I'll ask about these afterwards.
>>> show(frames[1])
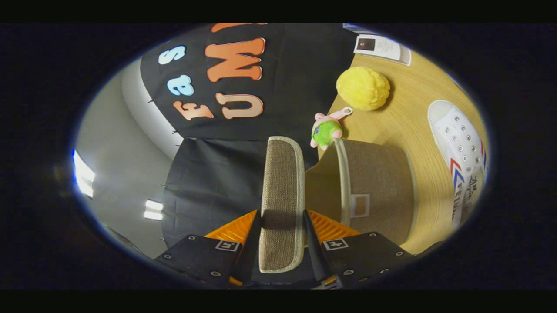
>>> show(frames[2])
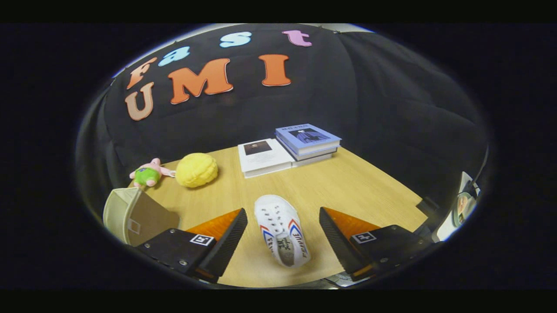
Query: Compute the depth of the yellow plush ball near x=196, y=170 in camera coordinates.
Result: about 15.2 in
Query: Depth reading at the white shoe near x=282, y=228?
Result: about 9.4 in
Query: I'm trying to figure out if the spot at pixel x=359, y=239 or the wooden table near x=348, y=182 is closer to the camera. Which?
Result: the spot at pixel x=359, y=239
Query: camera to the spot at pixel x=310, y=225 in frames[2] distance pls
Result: about 10.6 in
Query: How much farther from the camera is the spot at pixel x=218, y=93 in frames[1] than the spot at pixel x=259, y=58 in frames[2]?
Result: 4.6 in
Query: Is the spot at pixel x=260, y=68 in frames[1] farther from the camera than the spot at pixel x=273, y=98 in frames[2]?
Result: no
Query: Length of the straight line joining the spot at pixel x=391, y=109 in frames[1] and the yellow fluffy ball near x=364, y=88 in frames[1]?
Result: about 3.6 in
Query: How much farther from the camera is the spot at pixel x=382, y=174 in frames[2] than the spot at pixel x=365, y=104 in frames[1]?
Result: 4.5 in
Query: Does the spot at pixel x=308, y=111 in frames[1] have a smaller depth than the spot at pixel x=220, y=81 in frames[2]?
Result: no
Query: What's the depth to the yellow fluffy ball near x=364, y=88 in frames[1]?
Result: about 9.5 in
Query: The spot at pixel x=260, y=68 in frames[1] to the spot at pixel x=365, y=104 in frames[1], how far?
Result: about 23.6 in
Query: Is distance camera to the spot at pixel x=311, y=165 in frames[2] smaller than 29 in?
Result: yes
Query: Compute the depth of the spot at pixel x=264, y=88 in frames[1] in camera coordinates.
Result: about 27.8 in
